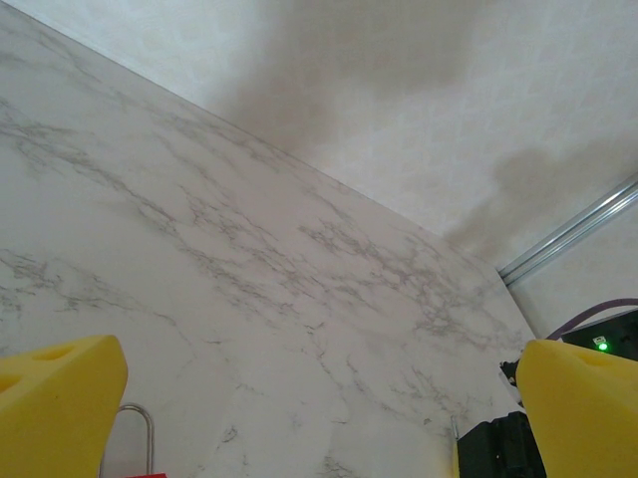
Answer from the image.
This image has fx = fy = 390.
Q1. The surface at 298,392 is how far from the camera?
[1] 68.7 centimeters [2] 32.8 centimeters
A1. 2

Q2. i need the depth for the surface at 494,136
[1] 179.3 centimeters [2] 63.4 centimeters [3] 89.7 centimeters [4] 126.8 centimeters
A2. 2

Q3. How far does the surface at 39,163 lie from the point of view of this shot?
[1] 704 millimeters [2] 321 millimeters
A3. 2

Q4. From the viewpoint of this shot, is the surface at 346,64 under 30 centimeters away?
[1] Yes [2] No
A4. 2

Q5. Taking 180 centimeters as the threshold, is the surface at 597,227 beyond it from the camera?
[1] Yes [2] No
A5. 2

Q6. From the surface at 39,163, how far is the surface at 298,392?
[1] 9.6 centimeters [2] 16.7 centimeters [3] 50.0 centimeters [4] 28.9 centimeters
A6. 4

